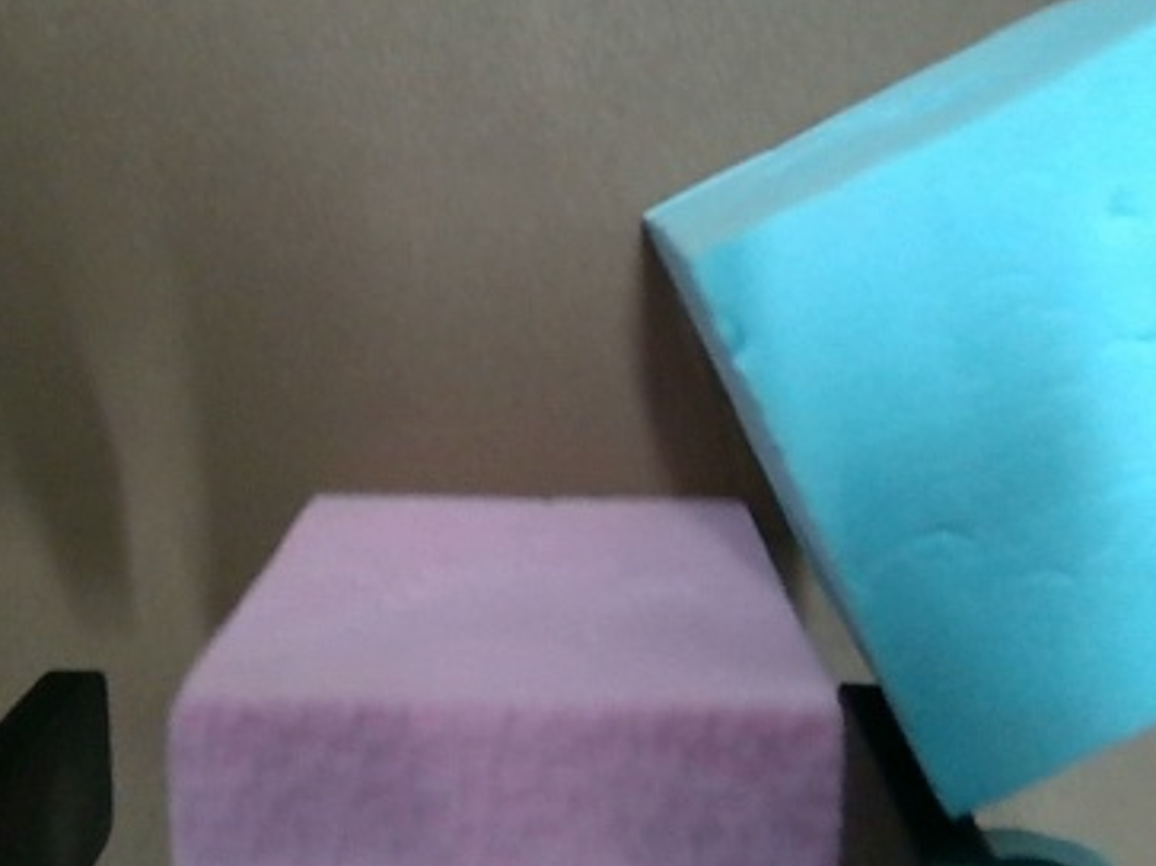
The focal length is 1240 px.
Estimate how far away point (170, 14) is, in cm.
16.1
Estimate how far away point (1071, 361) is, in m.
0.107
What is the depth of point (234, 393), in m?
0.167
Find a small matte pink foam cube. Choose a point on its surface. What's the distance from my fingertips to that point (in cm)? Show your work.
Where the fingertips would meet: at (473, 747), depth ≈ 16.4 cm
Small matte pink foam cube: at (511, 746), depth ≈ 10.7 cm
Ahead = object depth - fingertip depth = 10.7 - 16.4 = -5.7 cm
Right of the fingertips ≈ 0.7 cm
Down from the fingertips ≈ -2.2 cm
Total distance = √(ahead² + right² + down²) = √((-5.7)² + 0.7² + (-2.2)²) = 6.1 cm
